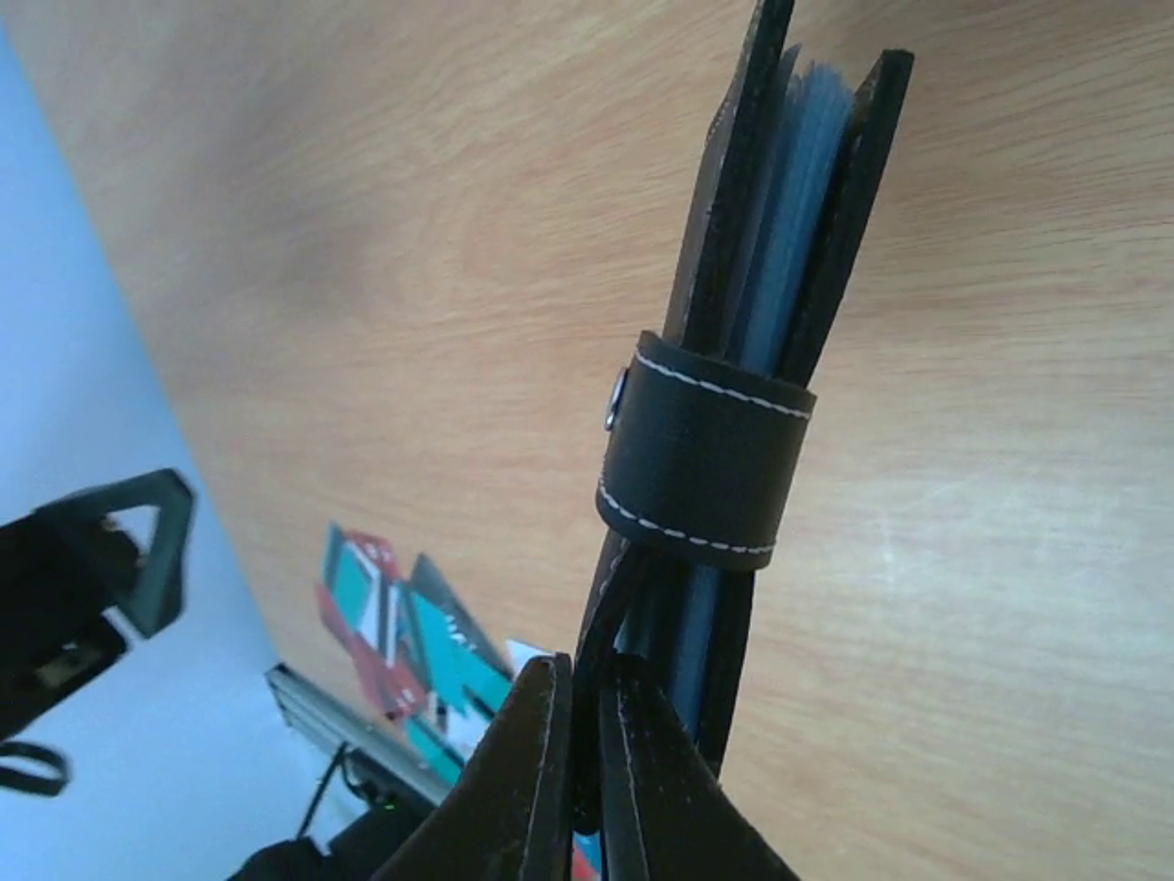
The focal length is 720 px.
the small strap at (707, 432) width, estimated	2.1 centimetres
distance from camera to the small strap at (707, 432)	7.7 centimetres
